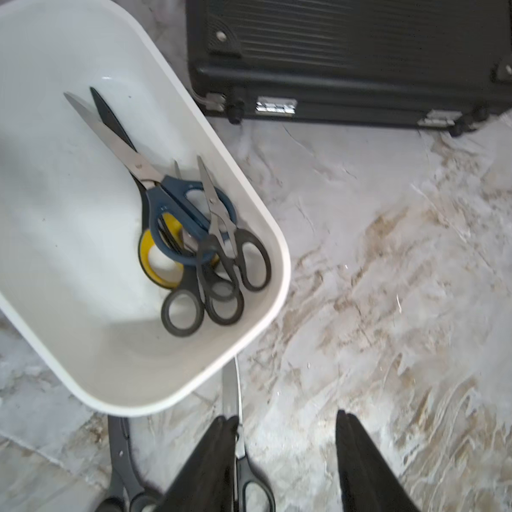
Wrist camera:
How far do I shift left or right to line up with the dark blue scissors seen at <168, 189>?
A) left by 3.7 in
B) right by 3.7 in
A) left by 3.7 in
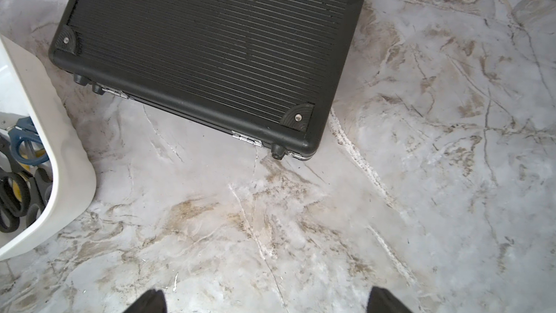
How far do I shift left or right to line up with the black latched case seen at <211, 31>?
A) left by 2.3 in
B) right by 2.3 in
A) left by 2.3 in
